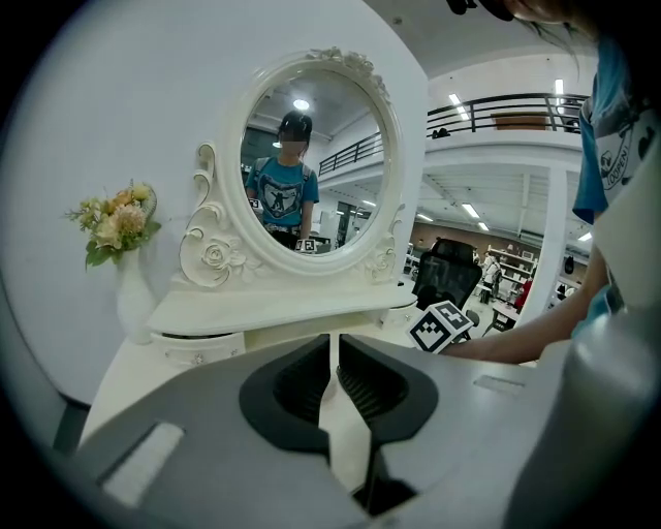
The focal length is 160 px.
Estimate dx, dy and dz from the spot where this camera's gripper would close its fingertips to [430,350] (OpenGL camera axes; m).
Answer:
(0.141, -0.085, -0.084)

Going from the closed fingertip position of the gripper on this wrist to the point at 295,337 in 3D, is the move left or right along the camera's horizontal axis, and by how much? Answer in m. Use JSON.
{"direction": "left", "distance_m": 0.100}

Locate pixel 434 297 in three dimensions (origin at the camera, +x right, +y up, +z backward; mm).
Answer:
(846, -310, -1140)

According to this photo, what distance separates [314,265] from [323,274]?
0.137ft

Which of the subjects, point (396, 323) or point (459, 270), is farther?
point (459, 270)

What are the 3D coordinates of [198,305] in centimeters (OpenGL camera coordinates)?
(-27.5, -9.4, -25.7)

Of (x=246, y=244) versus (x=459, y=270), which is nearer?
(x=246, y=244)

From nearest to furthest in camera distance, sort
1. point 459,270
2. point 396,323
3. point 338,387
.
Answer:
point 338,387, point 396,323, point 459,270

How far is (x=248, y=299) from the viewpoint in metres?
0.331

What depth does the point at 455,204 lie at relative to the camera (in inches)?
134.58

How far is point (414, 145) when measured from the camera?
0.511 metres

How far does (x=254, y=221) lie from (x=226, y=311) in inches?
7.78

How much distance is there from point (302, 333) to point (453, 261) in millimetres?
1261

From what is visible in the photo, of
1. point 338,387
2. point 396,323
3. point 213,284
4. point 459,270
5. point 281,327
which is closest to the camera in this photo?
point 338,387

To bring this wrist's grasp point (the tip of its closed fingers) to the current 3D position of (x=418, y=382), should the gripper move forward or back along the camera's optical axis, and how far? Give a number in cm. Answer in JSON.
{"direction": "back", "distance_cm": 6.6}

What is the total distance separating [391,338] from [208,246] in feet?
1.735

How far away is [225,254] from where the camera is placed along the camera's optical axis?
0.300 meters

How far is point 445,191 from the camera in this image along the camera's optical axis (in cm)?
325.3

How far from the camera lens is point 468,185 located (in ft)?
8.333

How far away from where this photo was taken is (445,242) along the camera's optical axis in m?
1.158

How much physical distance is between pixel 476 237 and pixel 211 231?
5.768 m

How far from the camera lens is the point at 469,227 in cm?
389.4

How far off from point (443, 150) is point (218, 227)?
311.0 cm

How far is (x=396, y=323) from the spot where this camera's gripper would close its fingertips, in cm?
43.1

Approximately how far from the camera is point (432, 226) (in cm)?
437.5

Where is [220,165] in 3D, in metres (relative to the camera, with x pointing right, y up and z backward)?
(-0.225, 0.190, -0.246)
